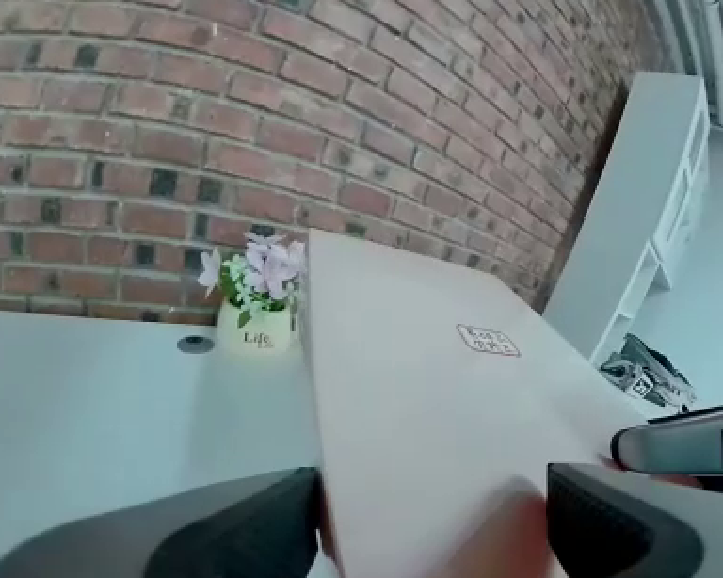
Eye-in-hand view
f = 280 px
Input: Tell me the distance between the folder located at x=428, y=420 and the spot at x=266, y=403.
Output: approx. 13.0 inches
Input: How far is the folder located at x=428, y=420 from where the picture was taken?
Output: approx. 3.6 inches
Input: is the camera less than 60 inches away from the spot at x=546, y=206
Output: yes
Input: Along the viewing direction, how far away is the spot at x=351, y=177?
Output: approx. 21.4 inches
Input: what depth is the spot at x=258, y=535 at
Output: approx. 2.0 inches
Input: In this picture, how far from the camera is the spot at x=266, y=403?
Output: approx. 14.3 inches
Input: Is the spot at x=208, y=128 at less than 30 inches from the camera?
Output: yes
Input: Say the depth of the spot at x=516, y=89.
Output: approx. 23.1 inches
